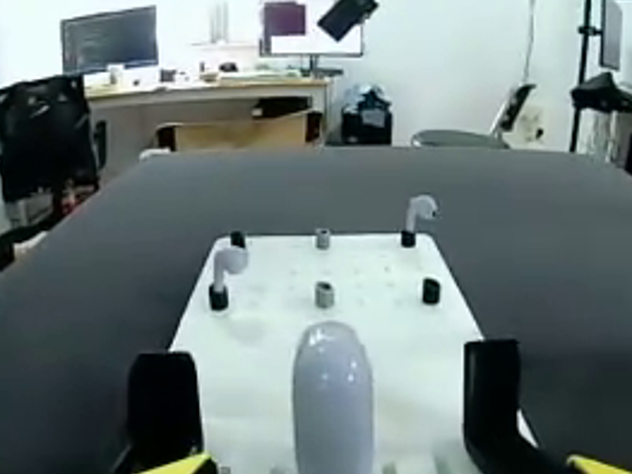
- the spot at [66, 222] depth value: 18.0 inches
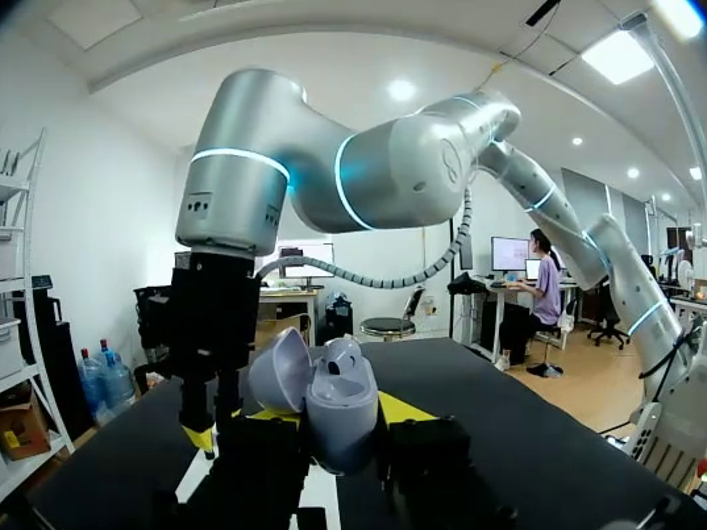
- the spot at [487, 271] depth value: 117.9 inches
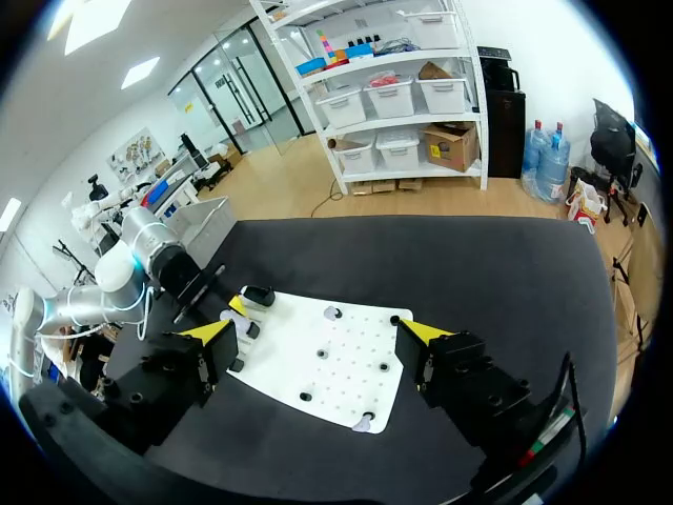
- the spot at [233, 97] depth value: 123.5 inches
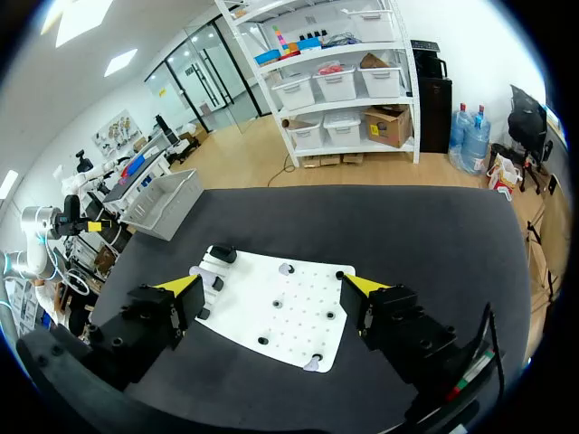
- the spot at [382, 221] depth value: 11.6 inches
